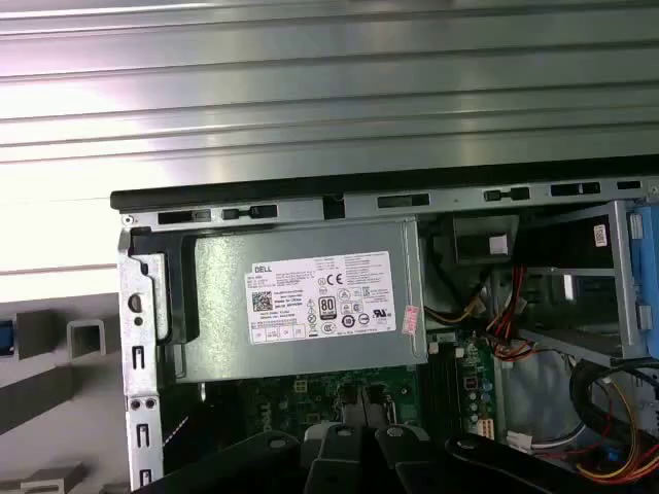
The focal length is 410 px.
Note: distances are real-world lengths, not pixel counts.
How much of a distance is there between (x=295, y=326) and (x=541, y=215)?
0.200 m

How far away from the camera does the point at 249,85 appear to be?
37.8cm

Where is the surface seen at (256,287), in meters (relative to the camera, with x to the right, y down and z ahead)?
(-0.038, 0.019, 0.214)

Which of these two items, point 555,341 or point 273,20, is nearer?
point 555,341

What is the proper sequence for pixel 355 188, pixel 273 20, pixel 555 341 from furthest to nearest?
pixel 273 20, pixel 555 341, pixel 355 188

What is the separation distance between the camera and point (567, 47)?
386 mm

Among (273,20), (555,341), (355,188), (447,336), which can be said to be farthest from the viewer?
(273,20)

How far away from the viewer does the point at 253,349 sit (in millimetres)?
214

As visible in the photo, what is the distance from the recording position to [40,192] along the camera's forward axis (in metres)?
0.371

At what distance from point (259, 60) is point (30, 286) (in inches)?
11.68

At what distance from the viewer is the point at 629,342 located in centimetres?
21.2

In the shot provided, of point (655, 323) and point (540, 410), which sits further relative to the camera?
point (540, 410)

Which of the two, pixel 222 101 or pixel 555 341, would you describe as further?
pixel 222 101

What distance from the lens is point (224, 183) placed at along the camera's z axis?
0.204 meters

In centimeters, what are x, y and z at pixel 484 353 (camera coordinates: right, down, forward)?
(13.7, 9.0, 35.8)

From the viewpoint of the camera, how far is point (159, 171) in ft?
1.225

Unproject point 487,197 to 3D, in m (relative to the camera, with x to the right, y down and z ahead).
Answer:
(0.082, -0.028, 0.210)

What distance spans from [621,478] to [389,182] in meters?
0.336

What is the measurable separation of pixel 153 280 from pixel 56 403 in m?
0.229

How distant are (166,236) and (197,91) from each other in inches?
8.91

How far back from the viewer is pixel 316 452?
0.112m

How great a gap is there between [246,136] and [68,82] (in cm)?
17.4

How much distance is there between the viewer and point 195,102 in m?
0.377
